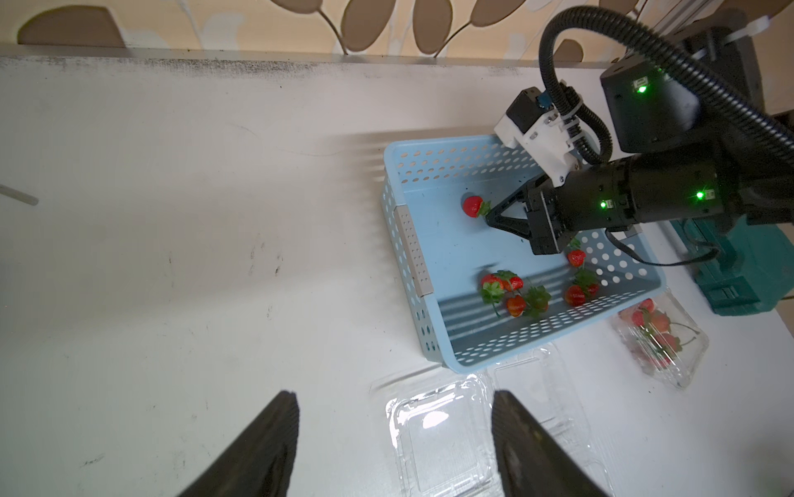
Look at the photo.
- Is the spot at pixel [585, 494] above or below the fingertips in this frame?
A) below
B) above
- A
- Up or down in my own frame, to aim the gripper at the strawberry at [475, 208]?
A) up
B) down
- B
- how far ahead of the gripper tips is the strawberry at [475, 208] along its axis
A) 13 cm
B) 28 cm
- B
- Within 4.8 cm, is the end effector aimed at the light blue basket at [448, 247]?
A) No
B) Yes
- A
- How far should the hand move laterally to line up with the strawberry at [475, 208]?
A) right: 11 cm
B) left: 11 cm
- A
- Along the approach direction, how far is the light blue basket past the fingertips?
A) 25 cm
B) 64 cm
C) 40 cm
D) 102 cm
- A
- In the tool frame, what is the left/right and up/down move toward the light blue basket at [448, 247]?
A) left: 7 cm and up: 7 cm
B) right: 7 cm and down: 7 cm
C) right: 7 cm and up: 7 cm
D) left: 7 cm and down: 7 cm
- B
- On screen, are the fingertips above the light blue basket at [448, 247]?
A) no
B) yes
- A
